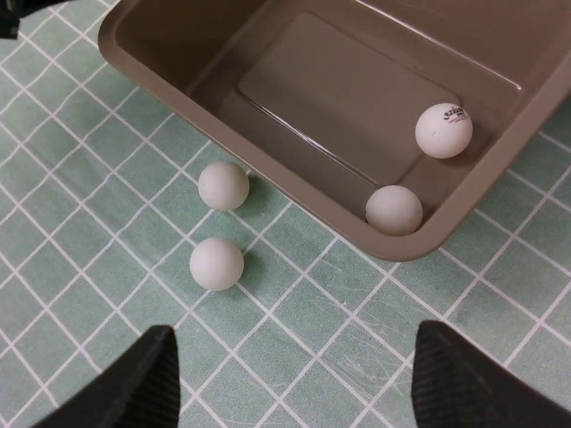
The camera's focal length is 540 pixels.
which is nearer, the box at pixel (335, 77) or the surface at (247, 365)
the surface at (247, 365)
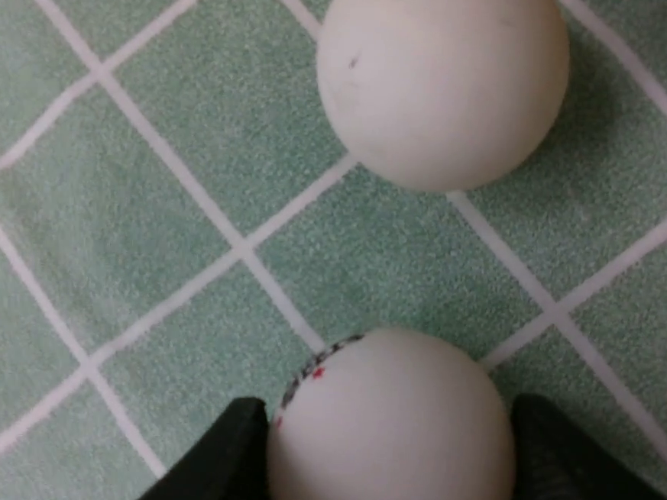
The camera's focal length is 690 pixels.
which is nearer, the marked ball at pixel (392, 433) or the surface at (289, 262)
the marked ball at pixel (392, 433)
